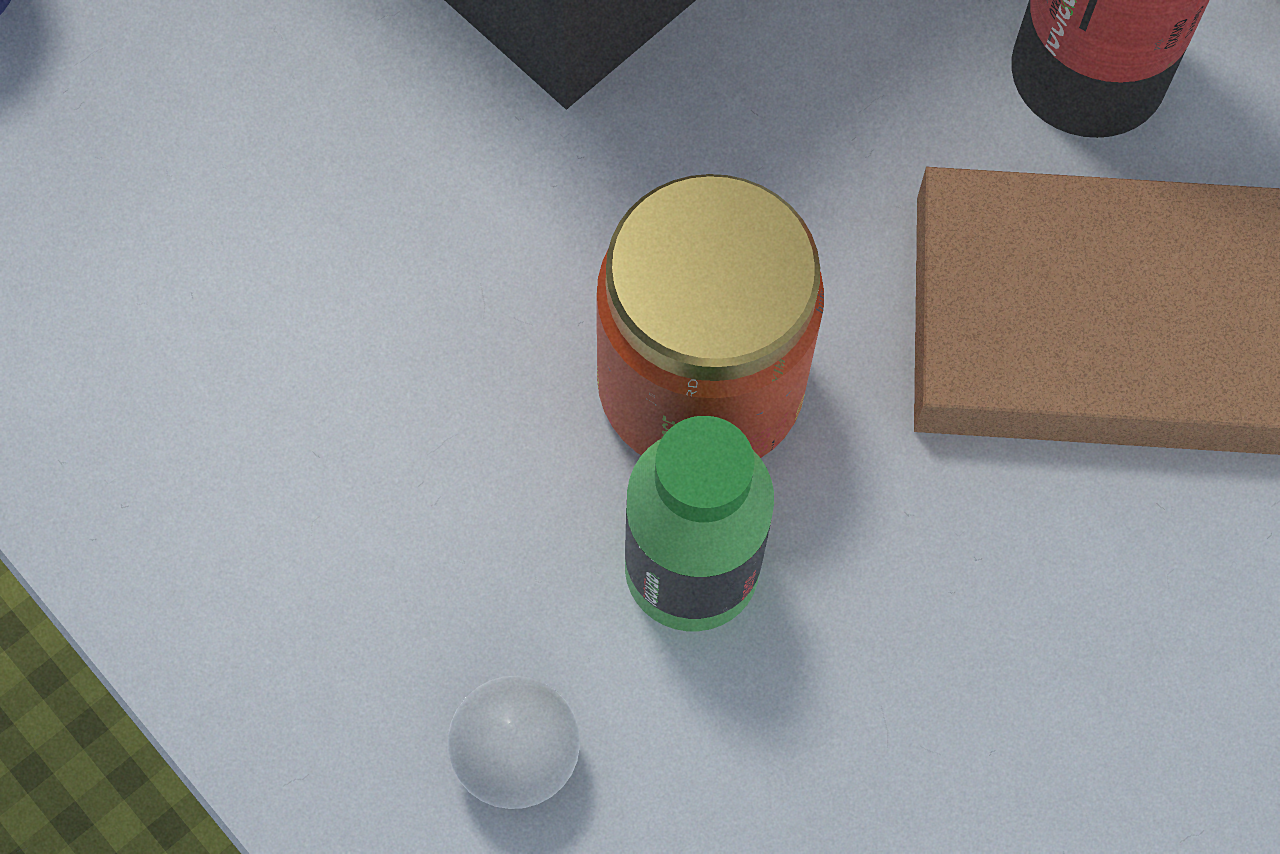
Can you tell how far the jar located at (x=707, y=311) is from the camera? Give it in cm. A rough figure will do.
68
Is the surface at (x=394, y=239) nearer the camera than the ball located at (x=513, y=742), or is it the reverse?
ball located at (x=513, y=742)
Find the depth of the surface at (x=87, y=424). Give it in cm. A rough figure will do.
76
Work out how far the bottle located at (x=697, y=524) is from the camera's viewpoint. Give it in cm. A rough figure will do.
66
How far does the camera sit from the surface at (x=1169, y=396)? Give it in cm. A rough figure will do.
75
